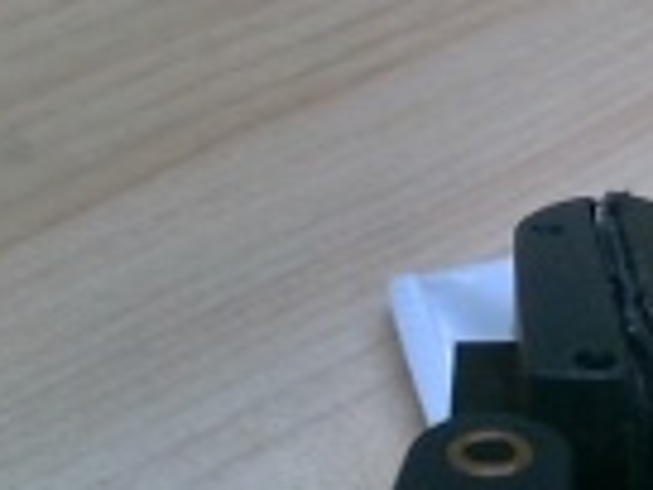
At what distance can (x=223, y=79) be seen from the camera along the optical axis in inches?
7.12

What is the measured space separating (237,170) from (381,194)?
0.024 m

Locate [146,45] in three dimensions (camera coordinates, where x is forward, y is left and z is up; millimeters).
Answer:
(184, 30, 34)

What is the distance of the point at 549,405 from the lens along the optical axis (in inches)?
3.06

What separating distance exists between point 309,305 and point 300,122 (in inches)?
1.29

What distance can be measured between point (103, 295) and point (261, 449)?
34mm

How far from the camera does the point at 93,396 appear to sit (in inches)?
6.26

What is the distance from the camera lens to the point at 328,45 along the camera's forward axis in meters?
0.183

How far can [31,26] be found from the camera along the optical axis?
0.613ft

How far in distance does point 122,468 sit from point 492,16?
0.098m

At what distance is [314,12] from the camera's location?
0.186 metres

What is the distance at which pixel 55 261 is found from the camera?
0.552 ft

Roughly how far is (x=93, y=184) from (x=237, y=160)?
0.023 metres

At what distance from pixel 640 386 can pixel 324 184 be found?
0.098 m

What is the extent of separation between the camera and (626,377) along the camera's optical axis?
0.251 ft

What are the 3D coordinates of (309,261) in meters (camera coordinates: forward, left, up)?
(0.166, 0.002, -0.003)

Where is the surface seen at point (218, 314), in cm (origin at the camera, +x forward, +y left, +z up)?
(16.3, 1.6, -1.0)

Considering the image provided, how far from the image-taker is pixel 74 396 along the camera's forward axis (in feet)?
0.522
